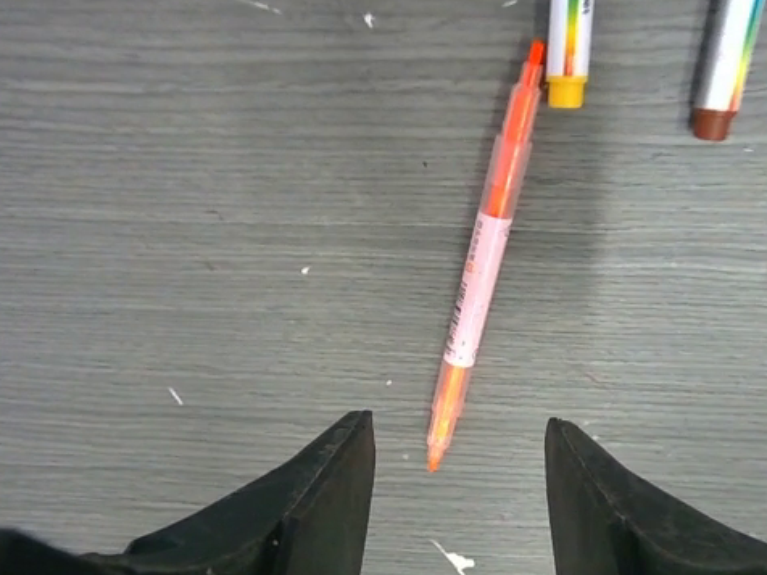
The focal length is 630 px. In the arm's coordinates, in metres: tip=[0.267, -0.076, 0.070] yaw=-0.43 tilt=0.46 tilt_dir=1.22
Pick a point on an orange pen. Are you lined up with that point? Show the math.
Orange pen: at (509, 155)
Going straight down, the gripper lands at: (465, 345)
Gap right in the image ~ 0.012 m
Gap up in the image ~ 0.056 m
Image right, in the arm's axes = (cos(yaw), sin(yaw)) = (cos(-0.43), sin(-0.43)) = (0.909, -0.417)
Image up, in the arm's axes = (-sin(yaw), cos(yaw)) = (0.417, 0.909)
Move = gap right * image right + gap up * image up = 0.012 * (0.909, -0.417) + 0.056 * (0.417, 0.909) = (0.034, 0.046) m
Goal = tip + move = (0.267, -0.076) + (0.034, 0.046) = (0.301, -0.030) m
Distance to move = sqrt(0.034**2 + 0.046**2) = 0.057 m
Lined up (within 0.02 m)? 0.057 >= 0.02, so no
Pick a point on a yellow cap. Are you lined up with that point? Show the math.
Yellow cap: at (564, 87)
Going straight down, the gripper lands at: (465, 345)
Gap right in the image ~ 0.025 m
Gap up in the image ~ 0.073 m
Image right, in the arm's axes = (cos(yaw), sin(yaw)) = (cos(-0.43), sin(-0.43)) = (0.909, -0.417)
Image up, in the arm's axes = (-sin(yaw), cos(yaw)) = (0.417, 0.909)
Move = gap right * image right + gap up * image up = 0.025 * (0.909, -0.417) + 0.073 * (0.417, 0.909) = (0.053, 0.056) m
Goal = tip + move = (0.267, -0.076) + (0.053, 0.056) = (0.320, -0.020) m
Distance to move = sqrt(0.053**2 + 0.056**2) = 0.077 m
Lined up (within 0.02 m)? 0.077 >= 0.02, so no
